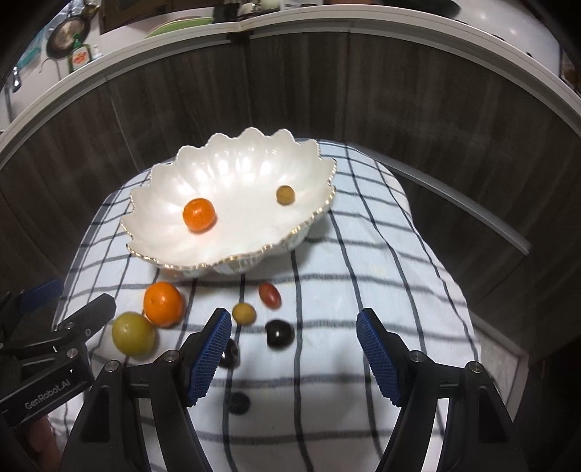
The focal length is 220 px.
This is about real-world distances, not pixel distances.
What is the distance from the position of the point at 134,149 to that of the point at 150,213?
0.378 meters

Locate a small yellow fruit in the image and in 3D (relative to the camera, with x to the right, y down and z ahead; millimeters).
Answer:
(243, 313), at (-47, 59, 199)

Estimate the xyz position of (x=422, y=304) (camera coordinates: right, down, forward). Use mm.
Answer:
(136, 57, 203)

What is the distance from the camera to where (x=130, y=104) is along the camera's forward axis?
0.372 m

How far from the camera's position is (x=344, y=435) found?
135 mm

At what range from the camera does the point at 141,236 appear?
0.764 feet

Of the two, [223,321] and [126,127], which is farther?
[126,127]

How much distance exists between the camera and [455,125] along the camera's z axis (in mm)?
321

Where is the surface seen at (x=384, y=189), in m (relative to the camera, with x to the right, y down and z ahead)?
(0.144, -0.096, 0.328)

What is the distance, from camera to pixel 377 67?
0.346m

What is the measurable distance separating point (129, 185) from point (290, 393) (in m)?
0.507

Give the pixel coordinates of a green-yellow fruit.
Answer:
(133, 333)

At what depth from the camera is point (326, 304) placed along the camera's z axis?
21.8 cm

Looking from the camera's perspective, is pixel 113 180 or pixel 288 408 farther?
pixel 113 180

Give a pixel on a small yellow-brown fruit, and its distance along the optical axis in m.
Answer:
(284,195), 0.296 m

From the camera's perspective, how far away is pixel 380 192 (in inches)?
12.71

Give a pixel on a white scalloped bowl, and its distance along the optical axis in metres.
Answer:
[152,188], 0.286 metres

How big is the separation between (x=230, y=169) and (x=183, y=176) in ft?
0.268

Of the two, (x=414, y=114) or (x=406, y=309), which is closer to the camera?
(x=406, y=309)

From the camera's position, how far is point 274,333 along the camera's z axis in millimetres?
184

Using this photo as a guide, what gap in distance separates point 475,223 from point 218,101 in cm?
82.7

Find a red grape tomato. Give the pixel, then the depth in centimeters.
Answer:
(269, 294), 21.5 centimeters
